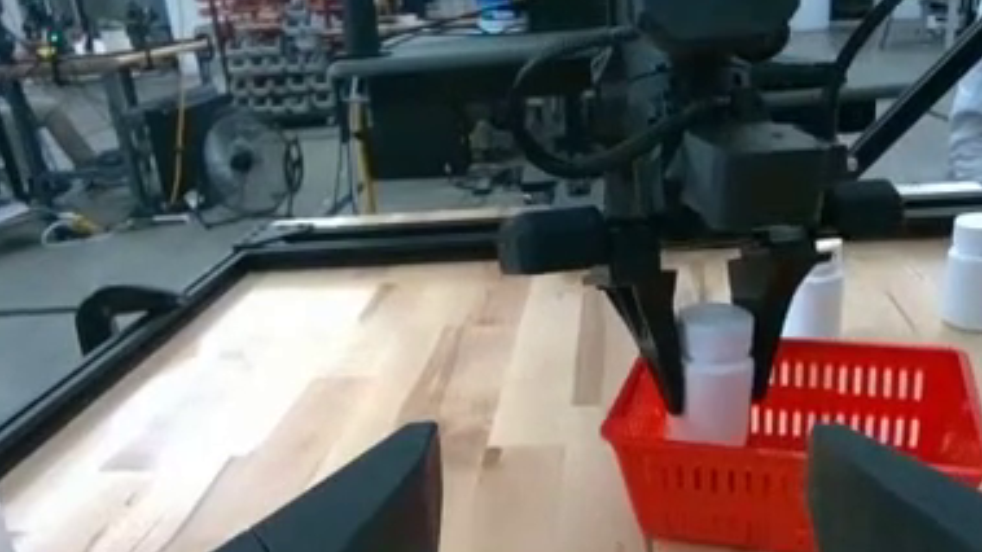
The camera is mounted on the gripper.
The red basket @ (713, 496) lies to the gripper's right.
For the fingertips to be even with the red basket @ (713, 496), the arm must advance 24 cm.
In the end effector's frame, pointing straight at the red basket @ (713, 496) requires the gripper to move down.
